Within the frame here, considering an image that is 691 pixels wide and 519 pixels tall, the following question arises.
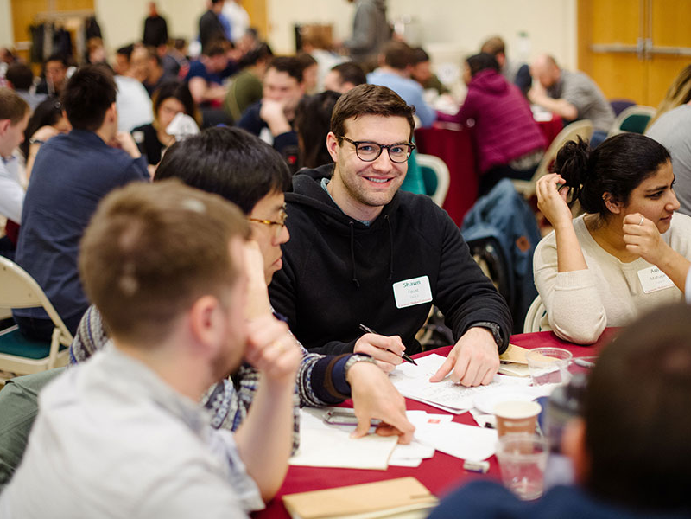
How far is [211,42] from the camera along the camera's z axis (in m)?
9.07

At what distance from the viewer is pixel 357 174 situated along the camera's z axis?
7.31 ft

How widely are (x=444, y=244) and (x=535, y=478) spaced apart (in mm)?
1161

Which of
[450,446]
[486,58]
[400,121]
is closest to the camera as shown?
[450,446]

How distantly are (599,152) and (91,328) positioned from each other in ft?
5.28

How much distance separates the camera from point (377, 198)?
2210 mm

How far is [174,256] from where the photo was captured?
2.95 ft

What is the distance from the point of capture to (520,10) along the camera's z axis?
9709 millimetres

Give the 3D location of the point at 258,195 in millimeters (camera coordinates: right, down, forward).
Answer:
(-179, -133, 1551)

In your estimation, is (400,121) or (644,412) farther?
(400,121)

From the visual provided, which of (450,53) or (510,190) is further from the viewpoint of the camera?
(450,53)

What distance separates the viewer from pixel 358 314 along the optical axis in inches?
87.6

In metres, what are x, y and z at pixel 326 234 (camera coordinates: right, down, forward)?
(-0.06, -0.07, 2.25)

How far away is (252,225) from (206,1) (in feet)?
47.3

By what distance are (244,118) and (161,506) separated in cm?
461

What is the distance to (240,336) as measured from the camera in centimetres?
100

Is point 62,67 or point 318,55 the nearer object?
point 62,67

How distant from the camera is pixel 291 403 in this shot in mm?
1265

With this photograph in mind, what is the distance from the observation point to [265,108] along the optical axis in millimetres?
5044

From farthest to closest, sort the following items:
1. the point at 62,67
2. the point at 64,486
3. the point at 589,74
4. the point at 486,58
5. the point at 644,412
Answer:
1. the point at 589,74
2. the point at 62,67
3. the point at 486,58
4. the point at 64,486
5. the point at 644,412

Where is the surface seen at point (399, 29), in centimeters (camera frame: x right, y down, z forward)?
(79, -336, 1107)

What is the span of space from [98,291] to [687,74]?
10.1 feet

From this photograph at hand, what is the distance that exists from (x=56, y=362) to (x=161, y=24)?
9854 millimetres
